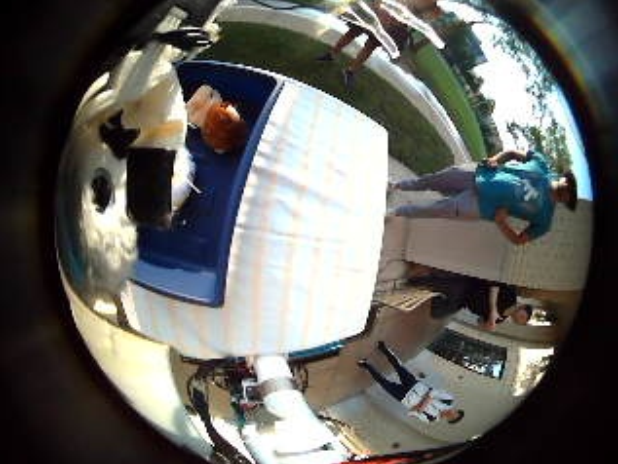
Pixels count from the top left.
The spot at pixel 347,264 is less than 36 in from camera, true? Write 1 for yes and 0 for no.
1
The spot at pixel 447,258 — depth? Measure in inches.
roughly 44.1 in
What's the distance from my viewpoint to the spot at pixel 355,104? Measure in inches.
roughly 44.9 in
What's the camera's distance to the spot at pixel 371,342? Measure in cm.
roughly 164.8 cm
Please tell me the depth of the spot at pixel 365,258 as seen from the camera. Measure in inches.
roughly 16.0 in
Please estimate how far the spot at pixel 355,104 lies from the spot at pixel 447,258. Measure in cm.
roughly 189.1 cm
